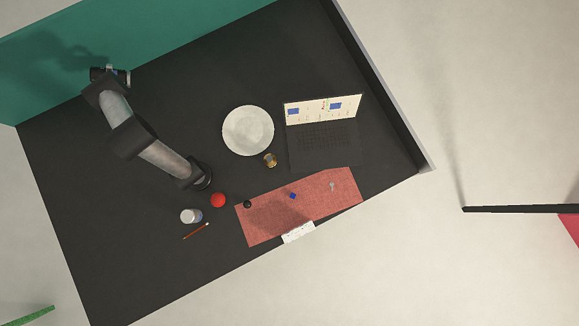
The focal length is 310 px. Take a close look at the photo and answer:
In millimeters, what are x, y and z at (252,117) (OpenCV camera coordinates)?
(-181, -226, 1528)

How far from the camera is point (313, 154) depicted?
4.874 feet

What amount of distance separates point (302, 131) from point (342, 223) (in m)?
1.095

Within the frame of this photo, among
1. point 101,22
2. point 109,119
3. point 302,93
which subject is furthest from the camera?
point 302,93

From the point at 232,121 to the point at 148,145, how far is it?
1.848 ft

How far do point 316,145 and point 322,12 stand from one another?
71.4 centimetres

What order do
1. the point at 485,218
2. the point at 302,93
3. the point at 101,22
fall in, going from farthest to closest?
the point at 485,218 → the point at 302,93 → the point at 101,22

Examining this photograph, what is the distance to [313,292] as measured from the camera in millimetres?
2272

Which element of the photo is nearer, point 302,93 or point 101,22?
point 101,22

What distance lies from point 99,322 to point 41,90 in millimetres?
1092

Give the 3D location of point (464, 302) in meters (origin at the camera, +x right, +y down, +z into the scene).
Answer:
(1.271, 1.012, 2.241)

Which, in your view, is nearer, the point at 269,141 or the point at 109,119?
the point at 109,119

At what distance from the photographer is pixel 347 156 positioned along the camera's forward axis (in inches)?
58.28

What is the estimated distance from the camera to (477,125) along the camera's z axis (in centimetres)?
243.9

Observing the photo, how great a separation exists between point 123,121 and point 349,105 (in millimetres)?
908

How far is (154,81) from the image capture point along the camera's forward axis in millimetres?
1571

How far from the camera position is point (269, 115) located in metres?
1.513

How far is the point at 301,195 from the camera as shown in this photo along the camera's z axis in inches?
57.80

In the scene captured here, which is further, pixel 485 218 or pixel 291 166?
pixel 485 218

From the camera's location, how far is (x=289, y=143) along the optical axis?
1496 millimetres

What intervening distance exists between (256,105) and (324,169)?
0.462 meters

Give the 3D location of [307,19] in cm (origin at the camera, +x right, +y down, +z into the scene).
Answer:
(9.6, -74.6, 160.7)

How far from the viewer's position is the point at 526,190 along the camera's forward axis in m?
2.354
